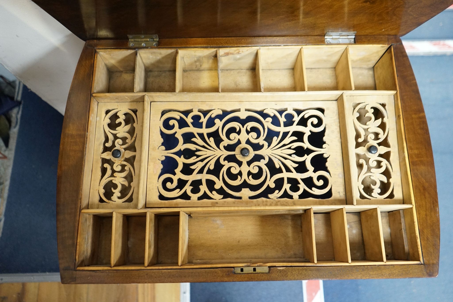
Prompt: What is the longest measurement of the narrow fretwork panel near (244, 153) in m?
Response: My estimate is 0.298 meters.

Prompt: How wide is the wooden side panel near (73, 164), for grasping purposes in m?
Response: About 0.034 meters, judging by the image.

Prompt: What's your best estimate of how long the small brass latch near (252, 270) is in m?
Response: 0.048 meters.

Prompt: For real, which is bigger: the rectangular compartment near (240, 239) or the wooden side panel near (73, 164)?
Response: I think the wooden side panel.

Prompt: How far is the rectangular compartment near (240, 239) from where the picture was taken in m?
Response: Depth: 0.622 meters.

